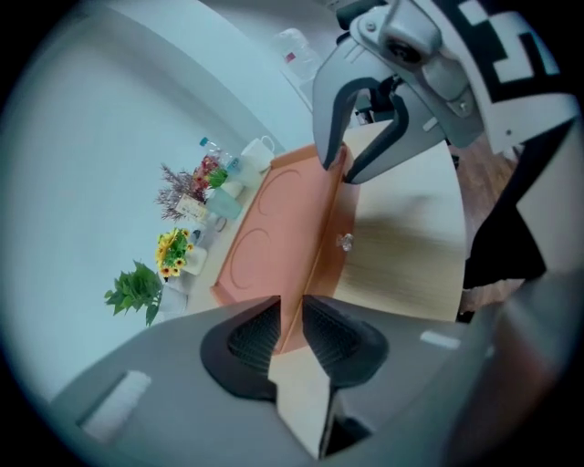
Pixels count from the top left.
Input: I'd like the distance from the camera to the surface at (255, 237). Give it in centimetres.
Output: ~17.8 centimetres
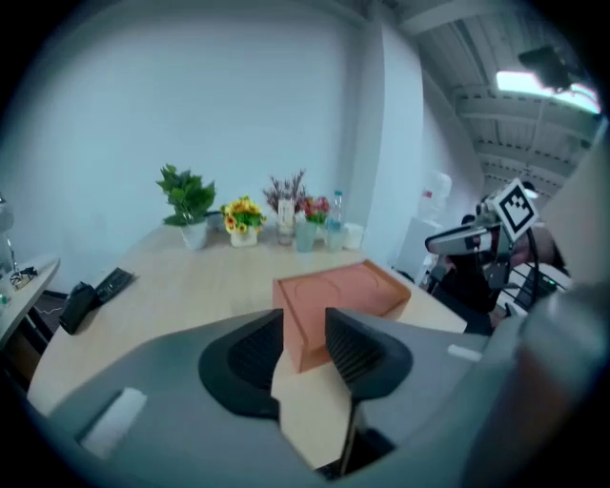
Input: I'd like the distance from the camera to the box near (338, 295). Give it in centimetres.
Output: ~25.0 centimetres
